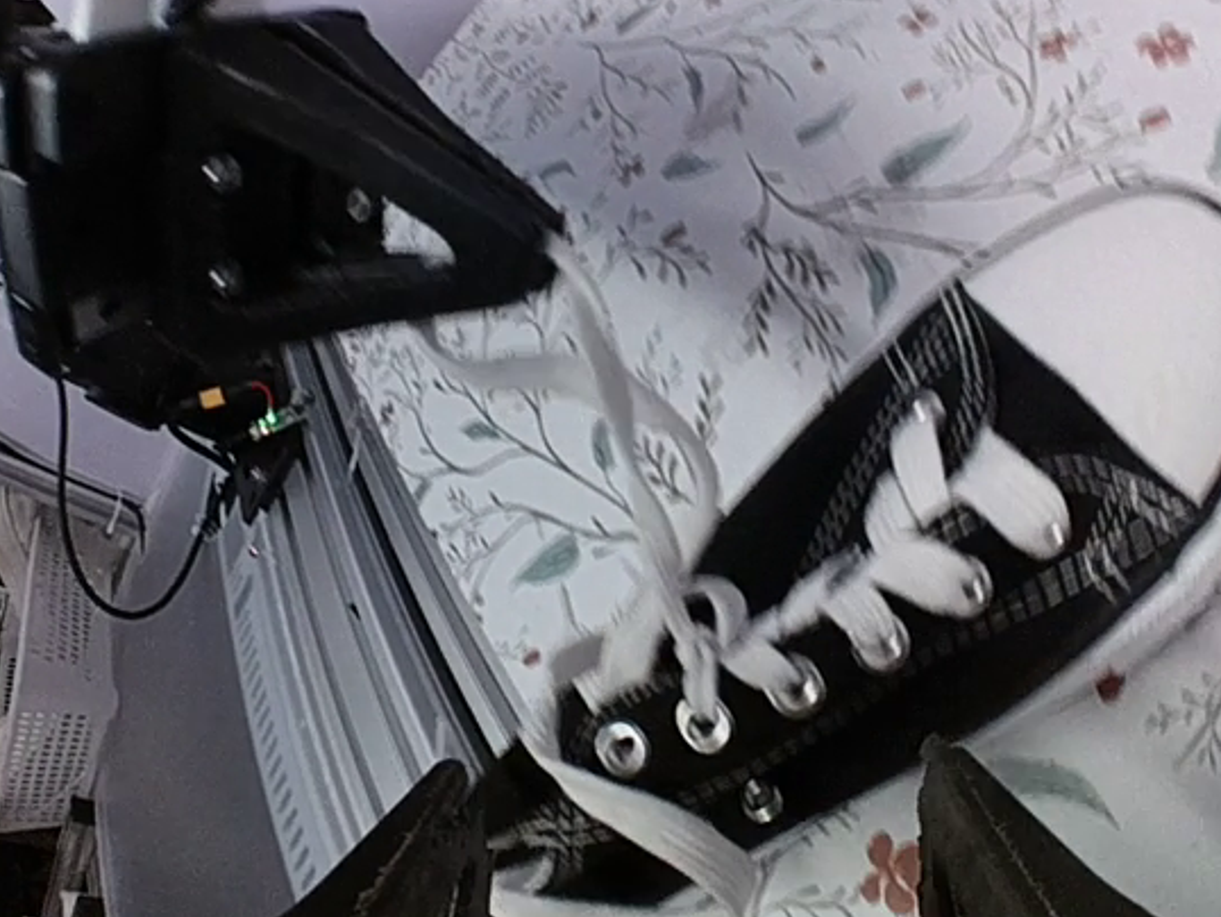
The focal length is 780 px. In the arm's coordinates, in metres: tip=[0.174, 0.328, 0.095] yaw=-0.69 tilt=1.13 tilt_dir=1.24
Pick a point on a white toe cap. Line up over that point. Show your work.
White toe cap: at (1138, 296)
Going straight down, the gripper lands at: (868, 798)
Gap right in the image ~ 0.072 m
Gap up in the image ~ 0.075 m
Image right, in the arm's axes = (cos(yaw), sin(yaw)) = (cos(-0.69), sin(-0.69)) = (0.771, -0.637)
Image up, in the arm's axes = (-sin(yaw), cos(yaw)) = (0.637, 0.771)
Move = gap right * image right + gap up * image up = 0.072 * (0.771, -0.637) + 0.075 * (0.637, 0.771) = (0.103, 0.012) m
New position = tip + move = (0.174, 0.328) + (0.103, 0.012) = (0.277, 0.340) m
Length of the move = sqrt(0.103**2 + 0.012**2) = 0.104 m
Lined up to begin with (within 0.02 m)? 0.104 >= 0.02, so no
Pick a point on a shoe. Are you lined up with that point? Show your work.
Shoe: at (1033, 484)
Going straight down, the gripper lands at: (868, 798)
Gap right in the image ~ 0.044 m
Gap up in the image ~ 0.044 m
Image right, in the arm's axes = (cos(yaw), sin(yaw)) = (cos(-0.69), sin(-0.69)) = (0.771, -0.637)
Image up, in the arm's axes = (-sin(yaw), cos(yaw)) = (0.637, 0.771)
Move = gap right * image right + gap up * image up = 0.044 * (0.771, -0.637) + 0.044 * (0.637, 0.771) = (0.062, 0.006) m
New position = tip + move = (0.174, 0.328) + (0.062, 0.006) = (0.236, 0.334) m
Length of the move = sqrt(0.062**2 + 0.006**2) = 0.062 m
Lined up (within 0.02 m)? 0.062 >= 0.02, so no
